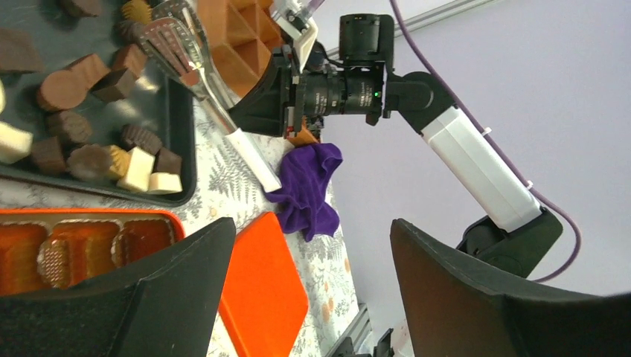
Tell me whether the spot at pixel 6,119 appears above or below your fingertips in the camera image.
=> In the camera image, the spot at pixel 6,119 is above the fingertips.
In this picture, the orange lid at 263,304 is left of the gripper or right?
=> My answer: left.
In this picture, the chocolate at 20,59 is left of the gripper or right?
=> My answer: left.
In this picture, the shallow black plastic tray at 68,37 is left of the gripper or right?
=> My answer: left.
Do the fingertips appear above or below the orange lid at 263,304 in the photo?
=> In the photo, the fingertips are above the orange lid at 263,304.
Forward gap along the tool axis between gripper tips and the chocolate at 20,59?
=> 0.115 m forward.
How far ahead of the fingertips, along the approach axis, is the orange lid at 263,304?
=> Estimated 0.065 m.
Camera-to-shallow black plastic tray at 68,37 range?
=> It's roughly 0.264 m from the lens.
